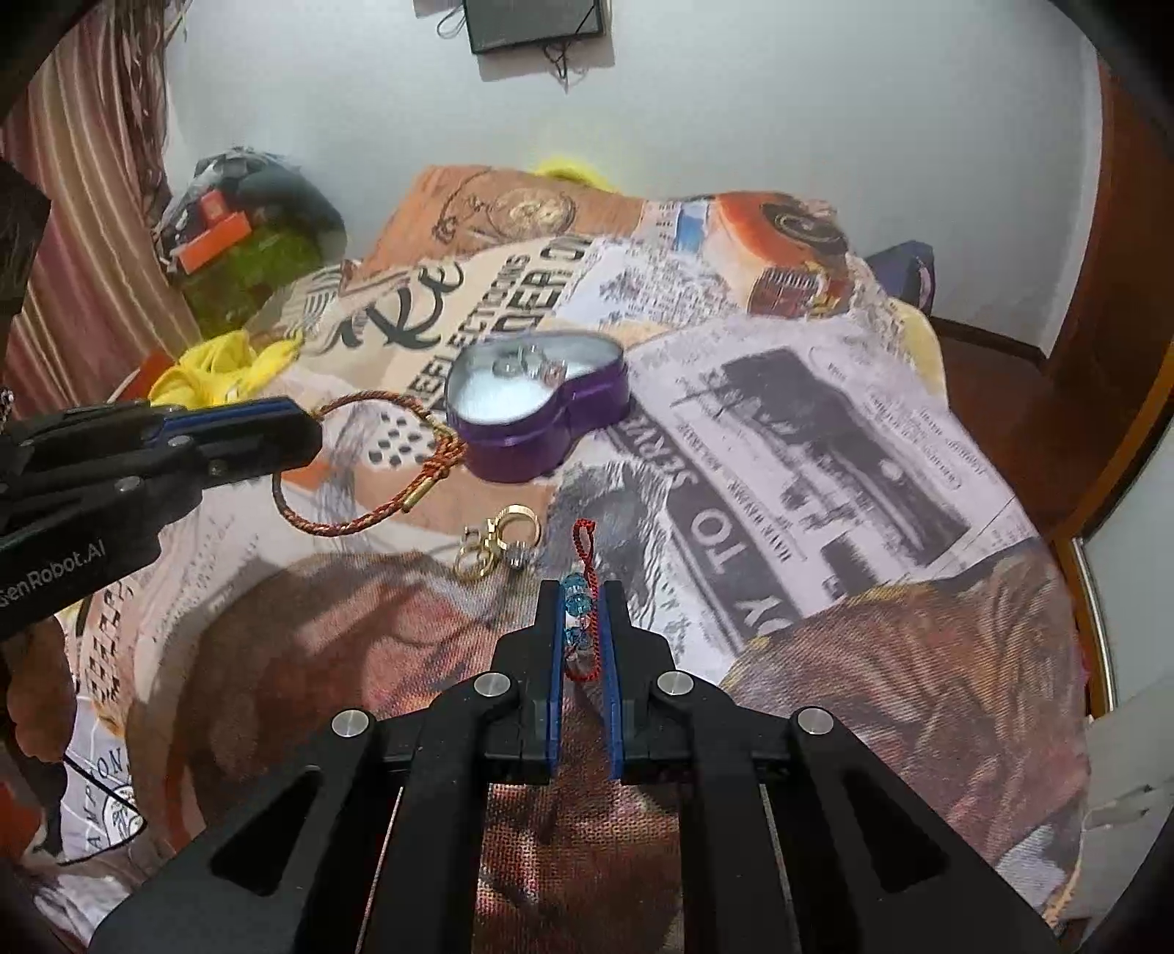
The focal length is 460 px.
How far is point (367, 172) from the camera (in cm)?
123.3
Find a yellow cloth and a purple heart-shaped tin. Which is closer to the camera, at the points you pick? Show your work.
Yellow cloth: at (221, 369), depth ~ 53.8 cm
Purple heart-shaped tin: at (519, 395), depth ~ 22.7 cm
Compare the depths: 22.7 < 53.8
Answer: purple heart-shaped tin
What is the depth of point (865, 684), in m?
0.12
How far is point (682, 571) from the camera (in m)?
0.17
